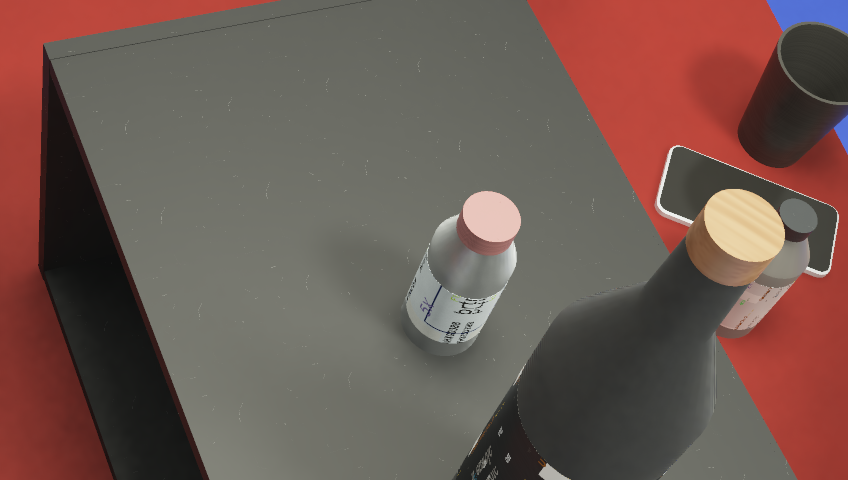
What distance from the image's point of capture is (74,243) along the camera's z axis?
1028 mm

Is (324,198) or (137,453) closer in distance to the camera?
(324,198)

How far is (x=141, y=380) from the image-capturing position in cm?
101.7

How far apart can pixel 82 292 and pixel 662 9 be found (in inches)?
24.00

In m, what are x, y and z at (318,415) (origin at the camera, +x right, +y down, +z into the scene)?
(-0.055, 0.092, 0.764)

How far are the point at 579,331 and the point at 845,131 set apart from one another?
83.28 inches

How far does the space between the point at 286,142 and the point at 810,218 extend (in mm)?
428

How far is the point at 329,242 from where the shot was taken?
2.696 feet

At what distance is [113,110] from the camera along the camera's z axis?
2.739 ft

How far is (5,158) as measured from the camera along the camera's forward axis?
1100 mm

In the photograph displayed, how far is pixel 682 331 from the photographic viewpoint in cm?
54.0

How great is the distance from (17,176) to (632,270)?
0.493 meters

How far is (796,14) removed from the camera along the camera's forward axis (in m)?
2.698

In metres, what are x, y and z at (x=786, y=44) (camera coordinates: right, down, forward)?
(0.306, -0.165, 1.229)

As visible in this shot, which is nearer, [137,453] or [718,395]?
[718,395]

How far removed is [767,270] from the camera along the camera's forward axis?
108.6cm

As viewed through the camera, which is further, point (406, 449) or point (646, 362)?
point (406, 449)
